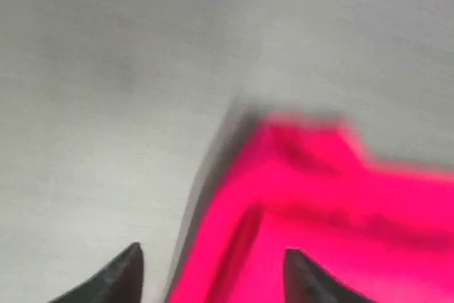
how far do I still have to push forward to be even with the red-pink cloth located at x=445, y=246
(in inches) Just the number.

2.4

how much left or right till im lined up with the red-pink cloth located at x=445, y=246
(in inches) Just the number. Positive means right.

+5.1

